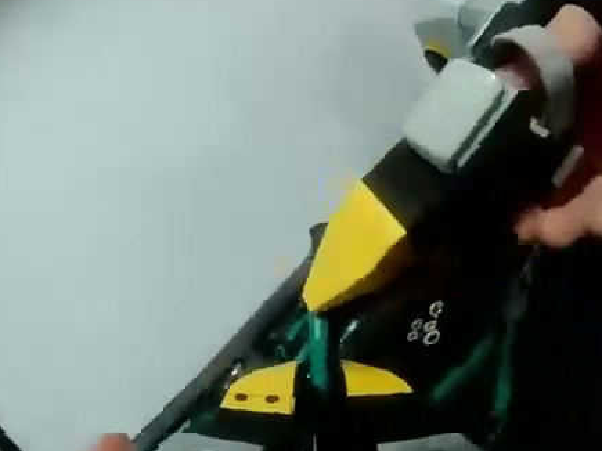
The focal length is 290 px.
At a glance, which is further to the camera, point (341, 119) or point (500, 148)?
point (341, 119)

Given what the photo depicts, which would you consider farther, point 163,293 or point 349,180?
point 349,180

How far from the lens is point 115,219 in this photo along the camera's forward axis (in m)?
0.56

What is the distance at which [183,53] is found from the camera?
670mm

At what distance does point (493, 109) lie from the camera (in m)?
0.06

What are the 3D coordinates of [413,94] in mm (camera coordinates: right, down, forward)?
(415, -501, 977)

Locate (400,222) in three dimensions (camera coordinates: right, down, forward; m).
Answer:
(0.027, -0.001, 0.076)

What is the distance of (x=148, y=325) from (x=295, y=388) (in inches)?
23.39

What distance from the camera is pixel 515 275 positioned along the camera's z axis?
0.15 metres

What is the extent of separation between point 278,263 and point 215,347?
9.80 inches

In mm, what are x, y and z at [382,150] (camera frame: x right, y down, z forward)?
(251, -236, 867)

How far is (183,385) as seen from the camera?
55.2cm

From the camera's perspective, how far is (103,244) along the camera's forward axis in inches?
21.22

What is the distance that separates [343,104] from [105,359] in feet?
3.07

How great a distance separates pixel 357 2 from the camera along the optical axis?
974 mm

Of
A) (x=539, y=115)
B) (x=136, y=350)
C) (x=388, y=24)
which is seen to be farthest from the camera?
(x=388, y=24)

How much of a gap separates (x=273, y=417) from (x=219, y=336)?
60.0 cm

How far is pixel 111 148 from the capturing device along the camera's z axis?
0.57 meters

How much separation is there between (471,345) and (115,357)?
66.6 centimetres

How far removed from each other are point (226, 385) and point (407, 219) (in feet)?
1.19

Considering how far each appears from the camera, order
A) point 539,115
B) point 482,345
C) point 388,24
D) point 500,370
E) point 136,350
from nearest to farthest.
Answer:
point 539,115, point 500,370, point 482,345, point 136,350, point 388,24

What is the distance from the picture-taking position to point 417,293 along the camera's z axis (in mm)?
233
